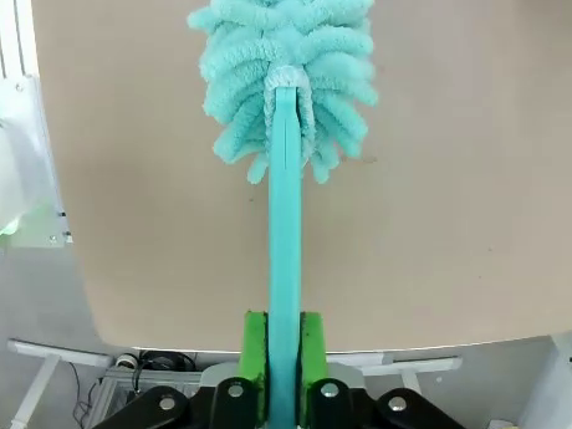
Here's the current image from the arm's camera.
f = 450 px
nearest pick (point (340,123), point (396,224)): Point (340,123)
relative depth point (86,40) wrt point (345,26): 19.9 centimeters
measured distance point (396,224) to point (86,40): 31.9 centimeters
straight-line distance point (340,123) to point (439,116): 24.1 centimeters
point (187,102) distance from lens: 36.6 centimeters
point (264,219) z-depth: 41.1 centimeters
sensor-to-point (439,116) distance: 35.8 centimeters
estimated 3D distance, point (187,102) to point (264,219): 12.5 centimeters
